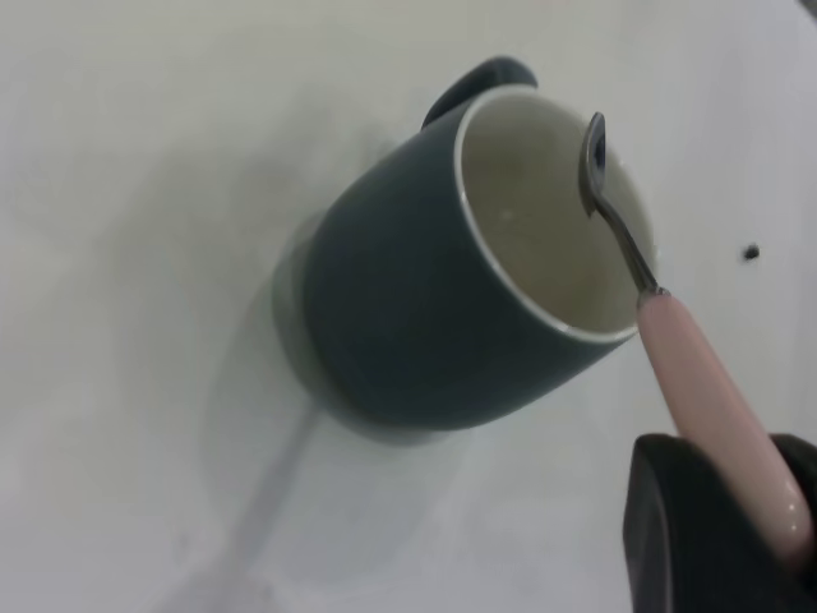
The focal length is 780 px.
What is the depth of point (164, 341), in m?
0.242
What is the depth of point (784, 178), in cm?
54.1
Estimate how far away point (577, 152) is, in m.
0.248
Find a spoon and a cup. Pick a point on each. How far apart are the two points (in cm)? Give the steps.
Spoon: pixel (772, 507), depth ≈ 10.1 cm
Cup: pixel (466, 287), depth ≈ 20.5 cm
Difference in the image plane ≈ 4.5 cm
Depth difference = 20.5 - 10.1 = 10.4 cm
Straight-line distance = sqrt(difference in the image plane^2 + depth difference^2) = sqrt(4.5^2 + 10.4^2) = 11.3 cm
